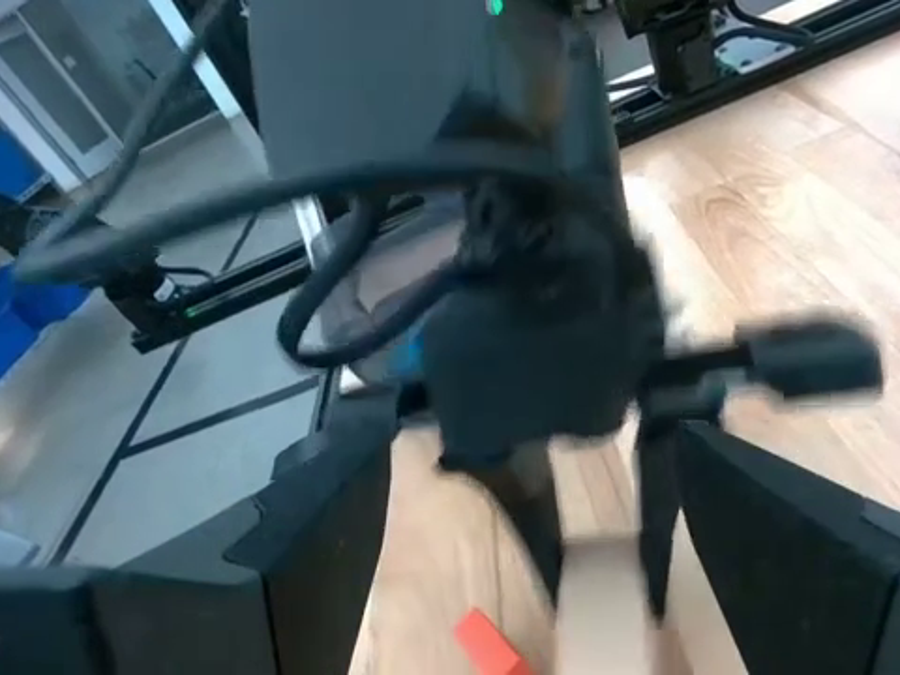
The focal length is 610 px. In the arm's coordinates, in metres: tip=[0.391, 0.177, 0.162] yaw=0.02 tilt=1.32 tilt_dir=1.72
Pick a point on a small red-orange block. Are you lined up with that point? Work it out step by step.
Small red-orange block: at (488, 644)
Going straight down, the gripper lands: below the picture
Error right in the picture ≈ -0.077 m
Error up in the picture ≈ 0.047 m
Picture right, in the arm's axes = (cos(yaw), sin(yaw)) = (cos(0.02), sin(0.02)) = (1.000, 0.020)
Picture up, in the arm's axes = (-sin(yaw), cos(yaw)) = (-0.020, 1.000)
Move = error right × picture right + error up × picture up = -0.077 × (1.000, 0.020) + 0.047 × (-0.020, 1.000) = (-0.078, 0.045) m
Target = tip + move = (0.391, 0.177) + (-0.078, 0.045) = (0.313, 0.222) m
Distance to move = √((-0.078)² + 0.045²) = 0.090 m
Lined up (within 0.02 m)? 0.090 ≥ 0.02, so no
